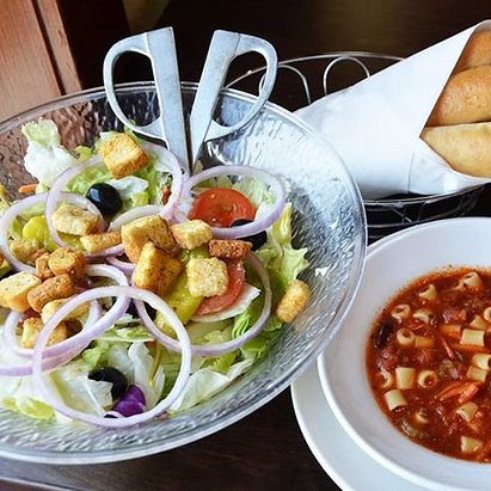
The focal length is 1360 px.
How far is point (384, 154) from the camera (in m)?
0.850
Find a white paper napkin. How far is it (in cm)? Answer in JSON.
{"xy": [404, 114], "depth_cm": 85.8}
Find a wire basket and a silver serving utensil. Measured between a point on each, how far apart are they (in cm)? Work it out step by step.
Wire basket: at (337, 78), depth ≈ 99.6 cm
Silver serving utensil: at (172, 89), depth ≈ 82.8 cm
Gap across the image ≈ 10.2 cm
Depth gap = 99.6 - 82.8 = 16.8 cm
Distance = sqrt(gap across the image^2 + depth gap^2) = sqrt(10.2^2 + 16.8^2) = 19.7 cm
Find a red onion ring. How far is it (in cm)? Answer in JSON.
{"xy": [122, 295], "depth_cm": 74.3}
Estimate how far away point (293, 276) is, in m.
0.794
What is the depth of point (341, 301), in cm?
74.9
